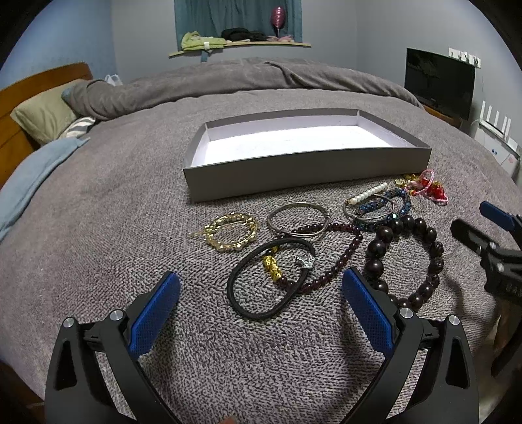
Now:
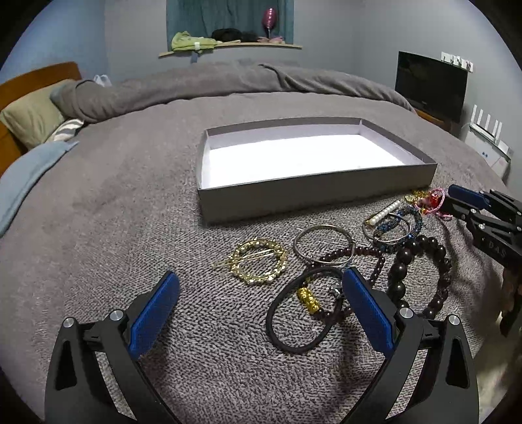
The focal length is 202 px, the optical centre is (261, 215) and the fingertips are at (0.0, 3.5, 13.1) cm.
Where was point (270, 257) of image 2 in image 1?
[243, 228]
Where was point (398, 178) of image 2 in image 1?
[388, 162]
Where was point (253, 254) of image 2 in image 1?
[229, 225]
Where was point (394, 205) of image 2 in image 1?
[380, 187]
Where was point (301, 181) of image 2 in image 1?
[283, 160]
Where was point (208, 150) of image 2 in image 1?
[206, 141]
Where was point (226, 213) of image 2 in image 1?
[210, 191]
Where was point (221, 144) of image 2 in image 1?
[219, 136]
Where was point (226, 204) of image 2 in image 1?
[209, 183]
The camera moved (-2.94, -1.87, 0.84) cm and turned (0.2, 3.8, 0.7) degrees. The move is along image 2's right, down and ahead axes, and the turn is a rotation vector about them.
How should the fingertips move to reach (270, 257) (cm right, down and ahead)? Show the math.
In image 1: (243, 228)
Lens distortion: small
With the camera's turn undone = (243, 228) rotated by (-0.2, -3.8, -0.7) degrees = (230, 229)
Disparity in x = 230 - 270 = -40 px
Pixels from centre = 230 - 261 = -31 px
Depth = (focal length × move right - pixels from centre × move ahead) / disparity = (202 × (-2.94) - (-31) × 0.84) / (-40) = (-593.88 - (-26.04)) / (-40) = -567.84 / (-40) = 14.2 cm
Right of the camera = (x - centre x) × depth / focal length = (270 - 261) × 14.2 / 202 = 0.6 cm
Down from the camera = (y - centre y) × depth / focal length = (257 - 215) × 14.2 / 202 = 3.0 cm
From the fingertips = (right, down, depth) - fingertips = (0.6, 3.0, 14.2) - (0.0, 3.5, 13.1) = (0.6, -0.5, 1.1) cm
Between the fingers? maybe
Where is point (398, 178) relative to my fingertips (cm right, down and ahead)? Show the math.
In image 1: (388, 162)
Lens distortion: too large to triangulate
Depth ≈ 17.9 cm
Right of the camera ≈ 15.0 cm
Down from the camera ≈ -4.0 cm
From the fingertips = (right, down, depth) - fingertips = (15.0, -4.0, 17.9) - (0.0, 3.5, 13.1) = (15.0, -7.5, 4.8) cm
Between the fingers? no
